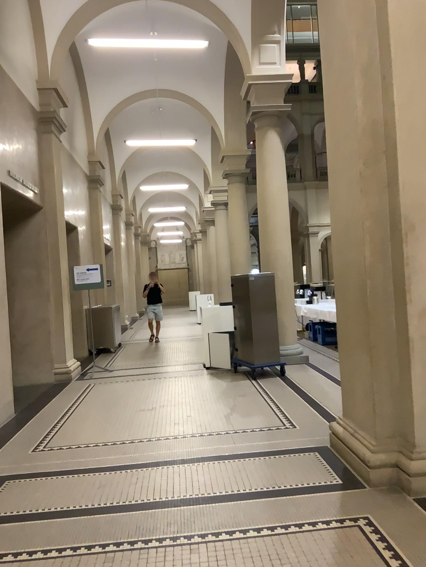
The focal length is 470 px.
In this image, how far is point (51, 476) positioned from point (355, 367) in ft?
7.91

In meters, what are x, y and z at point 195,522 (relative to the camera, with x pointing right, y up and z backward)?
(-0.11, -1.41, -2.77)

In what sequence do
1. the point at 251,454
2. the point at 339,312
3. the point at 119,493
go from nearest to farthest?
the point at 119,493 → the point at 339,312 → the point at 251,454

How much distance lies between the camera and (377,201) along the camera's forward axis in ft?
10.4

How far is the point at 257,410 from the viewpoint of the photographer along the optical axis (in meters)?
4.91

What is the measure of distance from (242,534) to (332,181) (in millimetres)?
2392

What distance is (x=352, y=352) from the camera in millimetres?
3441

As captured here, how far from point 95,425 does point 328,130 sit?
3.48m

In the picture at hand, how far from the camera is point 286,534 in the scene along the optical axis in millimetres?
2605

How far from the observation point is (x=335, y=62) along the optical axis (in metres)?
3.54

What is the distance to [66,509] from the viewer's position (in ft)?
9.90

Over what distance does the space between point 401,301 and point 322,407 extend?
83.9 inches

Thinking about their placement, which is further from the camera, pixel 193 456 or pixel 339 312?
pixel 193 456

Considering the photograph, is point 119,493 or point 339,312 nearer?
point 119,493

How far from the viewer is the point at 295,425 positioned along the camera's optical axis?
4.39 metres

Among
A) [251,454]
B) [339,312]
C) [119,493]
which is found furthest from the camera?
[251,454]

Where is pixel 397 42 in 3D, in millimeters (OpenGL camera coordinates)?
(1191, 1561, -3078)

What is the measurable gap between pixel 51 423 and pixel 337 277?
3269mm

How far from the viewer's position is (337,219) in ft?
11.1

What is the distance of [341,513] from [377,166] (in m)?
2.19

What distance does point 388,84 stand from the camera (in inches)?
122

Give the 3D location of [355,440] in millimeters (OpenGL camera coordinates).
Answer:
(1000, -1128, -3355)
